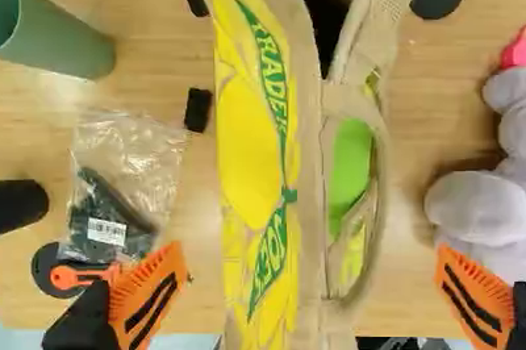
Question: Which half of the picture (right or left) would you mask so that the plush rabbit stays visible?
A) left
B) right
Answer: A

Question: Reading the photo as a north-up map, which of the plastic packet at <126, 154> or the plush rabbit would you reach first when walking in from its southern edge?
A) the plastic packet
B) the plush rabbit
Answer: B

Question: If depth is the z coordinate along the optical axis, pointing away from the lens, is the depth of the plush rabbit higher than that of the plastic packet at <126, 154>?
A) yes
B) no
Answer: B

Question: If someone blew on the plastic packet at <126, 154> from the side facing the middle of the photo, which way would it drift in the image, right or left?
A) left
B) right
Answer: A

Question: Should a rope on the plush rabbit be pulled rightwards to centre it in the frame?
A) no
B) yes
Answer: A

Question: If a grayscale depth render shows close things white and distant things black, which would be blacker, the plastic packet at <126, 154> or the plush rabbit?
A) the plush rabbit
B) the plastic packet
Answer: B

